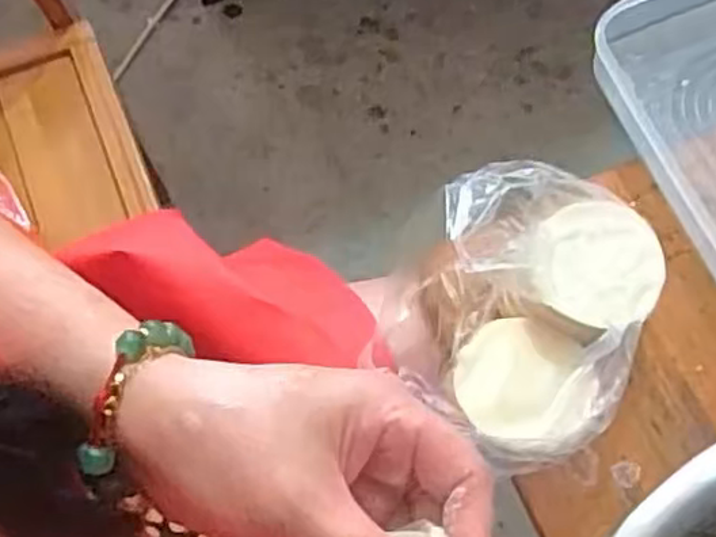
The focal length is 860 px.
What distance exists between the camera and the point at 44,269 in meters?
0.33

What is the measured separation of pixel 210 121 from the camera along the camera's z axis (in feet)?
3.98

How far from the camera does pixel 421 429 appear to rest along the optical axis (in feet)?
0.90

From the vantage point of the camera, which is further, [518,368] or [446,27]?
[446,27]

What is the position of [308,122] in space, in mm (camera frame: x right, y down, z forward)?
(-69, -202, 1196)

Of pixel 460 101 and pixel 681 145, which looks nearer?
pixel 681 145

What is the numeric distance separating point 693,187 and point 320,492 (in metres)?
0.38

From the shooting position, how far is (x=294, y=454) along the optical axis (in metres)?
0.26

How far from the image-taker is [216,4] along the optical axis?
124.3 cm

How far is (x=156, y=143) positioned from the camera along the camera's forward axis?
1.19m

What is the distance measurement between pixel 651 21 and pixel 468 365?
288 millimetres

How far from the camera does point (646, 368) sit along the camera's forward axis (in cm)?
50.8

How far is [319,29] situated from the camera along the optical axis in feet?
4.11

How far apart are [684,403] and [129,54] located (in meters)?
0.99

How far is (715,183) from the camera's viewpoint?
54.3cm

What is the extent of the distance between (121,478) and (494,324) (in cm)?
26.3

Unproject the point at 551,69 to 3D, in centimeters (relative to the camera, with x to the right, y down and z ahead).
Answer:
(26.7, -27.5, 118.7)

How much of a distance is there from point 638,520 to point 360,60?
3.109ft

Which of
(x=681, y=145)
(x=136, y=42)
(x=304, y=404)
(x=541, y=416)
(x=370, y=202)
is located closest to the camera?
(x=304, y=404)

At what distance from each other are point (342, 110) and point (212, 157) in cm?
19.5

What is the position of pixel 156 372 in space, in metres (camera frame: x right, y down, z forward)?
(-0.066, 0.034, 0.286)

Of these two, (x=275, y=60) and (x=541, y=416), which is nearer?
(x=541, y=416)

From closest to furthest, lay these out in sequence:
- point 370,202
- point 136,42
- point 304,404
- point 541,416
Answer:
1. point 304,404
2. point 541,416
3. point 370,202
4. point 136,42
